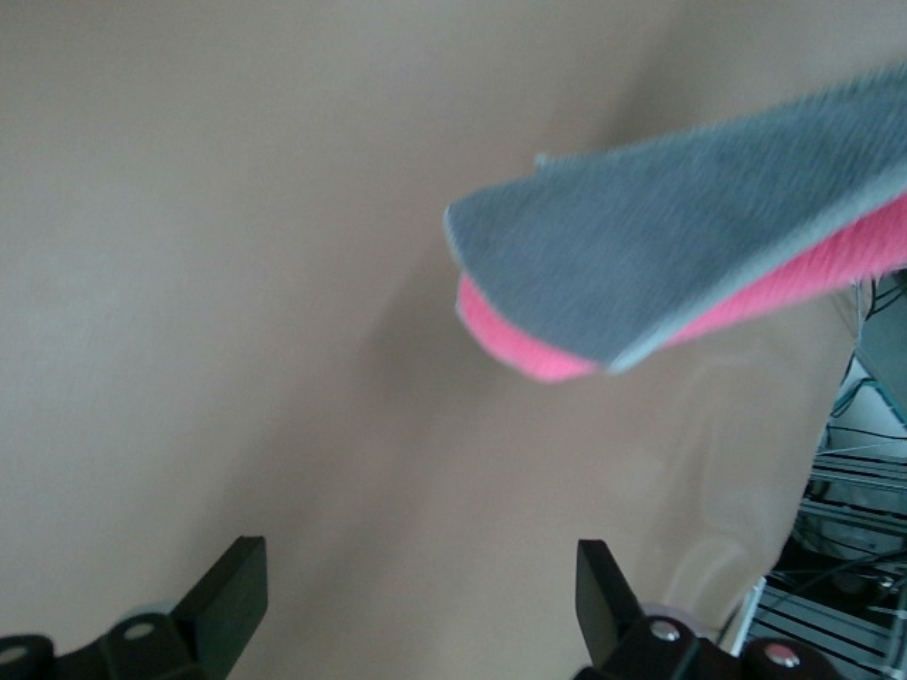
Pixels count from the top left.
jaw alignment to the grey cloth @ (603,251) ... 7.6cm to the right and 9.8cm up.
forward reach from the gripper tips to the grey cloth ... 9.6cm.
